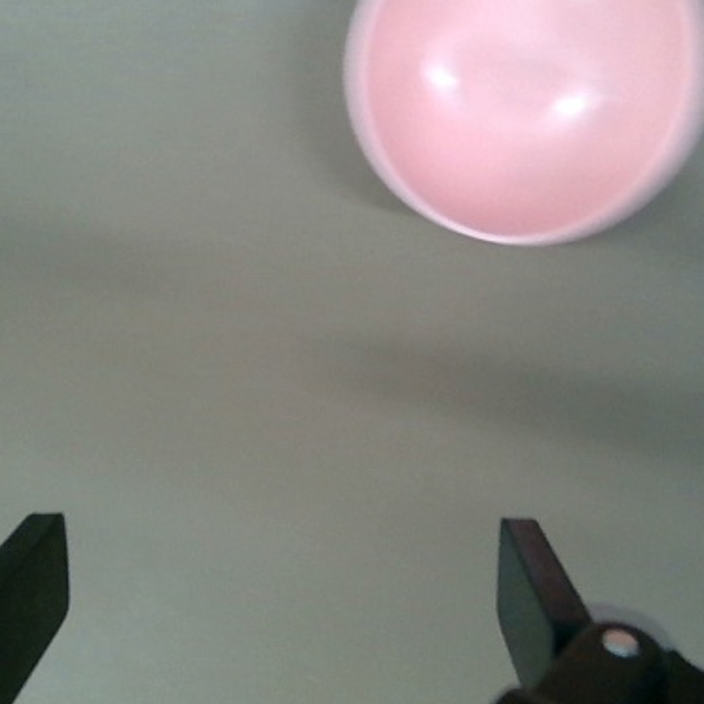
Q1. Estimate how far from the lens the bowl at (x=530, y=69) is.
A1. 325 mm

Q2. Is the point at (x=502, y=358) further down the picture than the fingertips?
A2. no

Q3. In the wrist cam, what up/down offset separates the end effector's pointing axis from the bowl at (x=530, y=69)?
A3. up by 128 mm

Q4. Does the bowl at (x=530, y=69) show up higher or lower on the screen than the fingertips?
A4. higher

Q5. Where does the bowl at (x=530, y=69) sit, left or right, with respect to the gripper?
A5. right

